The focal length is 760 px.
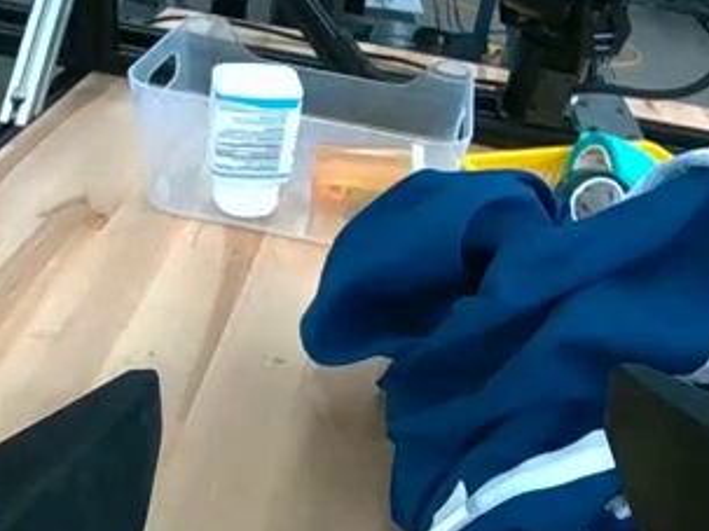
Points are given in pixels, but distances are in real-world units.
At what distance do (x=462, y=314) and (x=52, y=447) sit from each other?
0.178 meters

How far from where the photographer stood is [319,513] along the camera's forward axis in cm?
30.0

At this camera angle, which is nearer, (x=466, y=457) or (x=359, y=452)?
(x=466, y=457)

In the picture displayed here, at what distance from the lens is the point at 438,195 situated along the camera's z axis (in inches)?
10.46

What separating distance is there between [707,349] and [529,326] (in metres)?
0.049

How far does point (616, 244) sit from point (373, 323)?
0.298ft

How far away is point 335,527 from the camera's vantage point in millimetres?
296

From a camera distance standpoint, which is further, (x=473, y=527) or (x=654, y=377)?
(x=473, y=527)

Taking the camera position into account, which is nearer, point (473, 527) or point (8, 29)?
point (473, 527)

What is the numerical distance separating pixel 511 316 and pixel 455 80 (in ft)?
1.015

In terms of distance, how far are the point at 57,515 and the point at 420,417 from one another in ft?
0.632

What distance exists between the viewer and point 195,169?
1.454ft

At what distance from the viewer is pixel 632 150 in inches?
17.79

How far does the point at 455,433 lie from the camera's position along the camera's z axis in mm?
238

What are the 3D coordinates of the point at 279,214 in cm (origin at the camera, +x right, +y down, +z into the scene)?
(-4.5, -3.0, 45.5)

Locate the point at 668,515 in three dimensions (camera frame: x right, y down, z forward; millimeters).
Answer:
(38, 30, 92)

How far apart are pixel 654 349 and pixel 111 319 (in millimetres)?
259

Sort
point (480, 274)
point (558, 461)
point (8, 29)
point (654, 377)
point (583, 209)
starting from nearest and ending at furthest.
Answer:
point (654, 377), point (558, 461), point (480, 274), point (583, 209), point (8, 29)

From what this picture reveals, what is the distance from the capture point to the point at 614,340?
0.211 metres

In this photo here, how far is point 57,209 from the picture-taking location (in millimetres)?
442

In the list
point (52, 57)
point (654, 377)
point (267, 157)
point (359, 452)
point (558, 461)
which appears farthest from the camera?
point (52, 57)

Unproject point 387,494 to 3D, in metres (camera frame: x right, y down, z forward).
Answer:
(0.013, 0.094, 0.312)

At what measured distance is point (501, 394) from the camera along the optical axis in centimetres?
22.9
